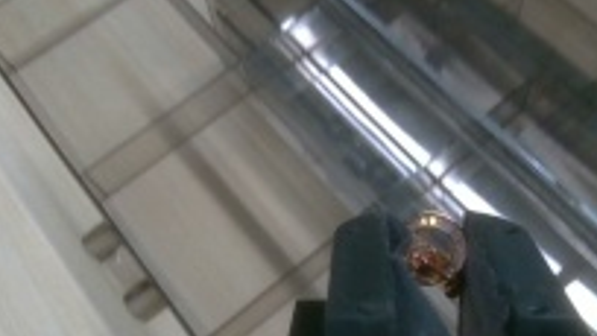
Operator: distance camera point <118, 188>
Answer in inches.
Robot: 12.0
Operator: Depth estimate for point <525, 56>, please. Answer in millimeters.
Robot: 305
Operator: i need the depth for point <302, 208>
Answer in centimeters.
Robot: 28.9
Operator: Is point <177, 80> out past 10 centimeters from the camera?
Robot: yes
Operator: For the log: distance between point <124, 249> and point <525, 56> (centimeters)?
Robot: 21.1
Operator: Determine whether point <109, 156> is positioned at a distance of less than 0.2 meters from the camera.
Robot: no
